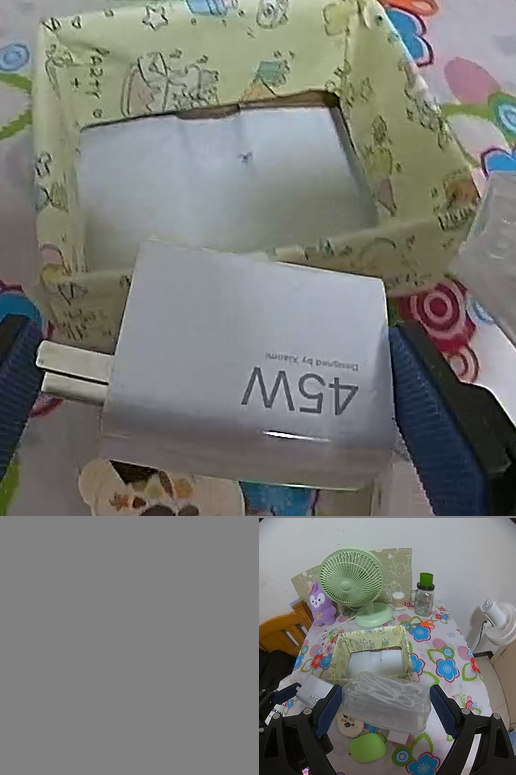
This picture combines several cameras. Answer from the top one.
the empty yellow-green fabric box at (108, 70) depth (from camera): 30.1 cm
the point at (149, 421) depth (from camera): 10.1 cm
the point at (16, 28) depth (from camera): 38.3 cm
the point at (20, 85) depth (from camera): 36.2 cm
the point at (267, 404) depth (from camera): 10.6 cm
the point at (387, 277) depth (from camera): 28.1 cm
